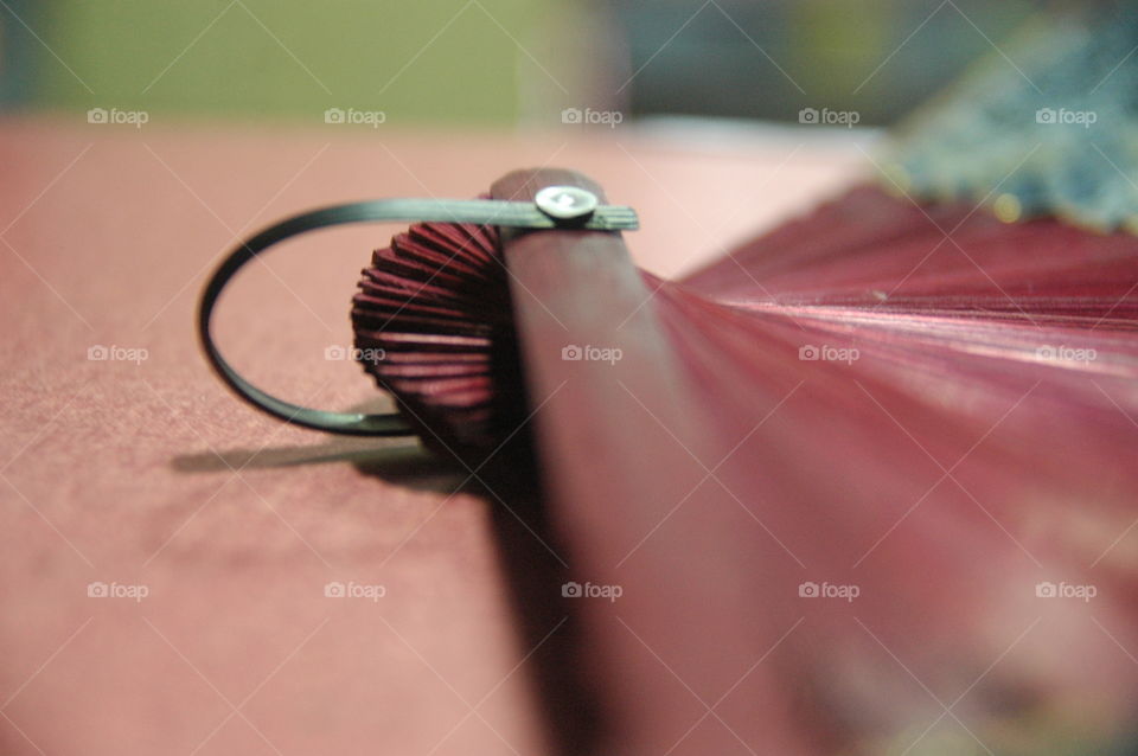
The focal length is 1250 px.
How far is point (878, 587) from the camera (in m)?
0.062
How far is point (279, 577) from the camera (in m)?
0.073
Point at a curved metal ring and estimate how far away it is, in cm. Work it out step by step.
Pixel: (372, 213)
Endpoints: (212, 363), (632, 210)
Apparent size = sqrt((632 - 212)**2 + (363 - 210)**2) = 447 px
Physical size ~ 3.0 cm
Depth = focal length * physical size / apparent size = 1250 * 3.0 / 447 = 8.4 cm
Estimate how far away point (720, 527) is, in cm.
6.4
